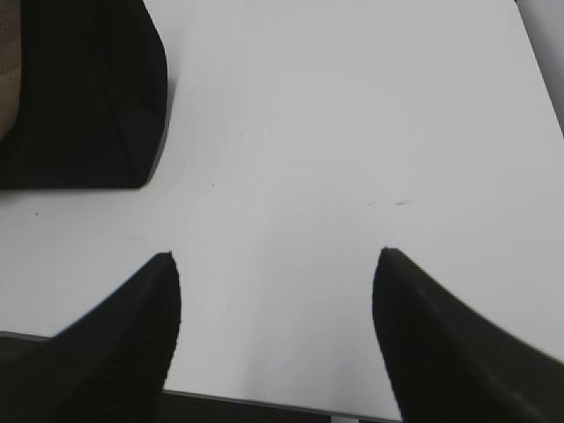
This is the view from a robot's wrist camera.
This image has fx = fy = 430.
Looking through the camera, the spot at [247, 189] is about 0.393m away.
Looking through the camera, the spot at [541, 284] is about 0.361m away.
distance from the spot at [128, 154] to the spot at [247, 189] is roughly 0.105m
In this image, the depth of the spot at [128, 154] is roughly 0.352m.
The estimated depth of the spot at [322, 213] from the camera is 0.384m.
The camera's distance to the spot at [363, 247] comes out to 0.369m.
